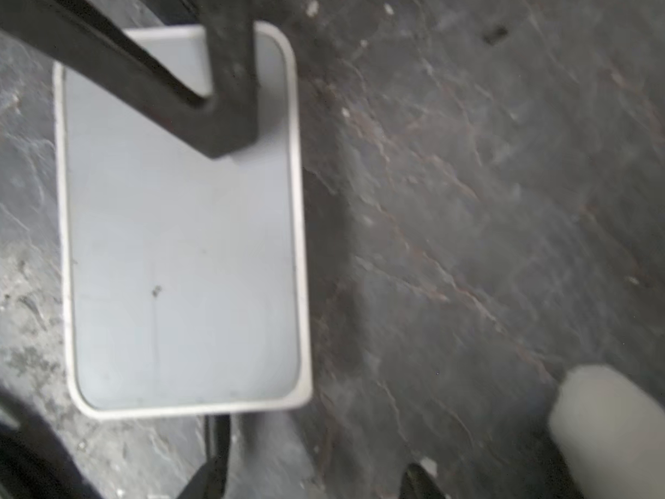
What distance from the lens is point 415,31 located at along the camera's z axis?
0.440 feet

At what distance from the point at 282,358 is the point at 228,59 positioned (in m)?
0.071

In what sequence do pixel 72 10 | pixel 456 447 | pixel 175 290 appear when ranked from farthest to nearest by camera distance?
pixel 456 447
pixel 175 290
pixel 72 10

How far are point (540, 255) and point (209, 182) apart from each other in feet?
0.368

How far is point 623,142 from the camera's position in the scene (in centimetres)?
13.5

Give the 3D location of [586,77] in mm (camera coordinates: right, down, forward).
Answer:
(88, -56, 136)

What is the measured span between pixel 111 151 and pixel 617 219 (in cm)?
16.6

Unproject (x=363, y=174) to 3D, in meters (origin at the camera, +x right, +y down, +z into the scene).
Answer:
(0.010, -0.024, 0.130)

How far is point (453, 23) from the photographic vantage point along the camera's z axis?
0.135 meters

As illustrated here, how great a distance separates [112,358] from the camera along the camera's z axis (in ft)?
0.325

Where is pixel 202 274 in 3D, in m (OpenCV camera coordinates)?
(-0.037, 0.007, 0.102)

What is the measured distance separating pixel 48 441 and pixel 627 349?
20.2 cm

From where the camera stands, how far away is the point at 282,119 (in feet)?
0.349

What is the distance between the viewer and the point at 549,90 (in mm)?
135

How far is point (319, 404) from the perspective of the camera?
0.123 m

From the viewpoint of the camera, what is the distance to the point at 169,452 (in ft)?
0.391

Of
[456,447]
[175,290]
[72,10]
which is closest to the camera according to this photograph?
[72,10]

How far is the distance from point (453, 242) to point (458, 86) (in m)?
0.051

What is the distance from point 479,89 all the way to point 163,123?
10.6 centimetres

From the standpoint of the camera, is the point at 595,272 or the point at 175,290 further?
the point at 595,272

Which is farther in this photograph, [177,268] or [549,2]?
[549,2]

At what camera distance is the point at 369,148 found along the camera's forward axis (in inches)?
5.13

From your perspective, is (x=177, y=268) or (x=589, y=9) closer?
(x=177, y=268)
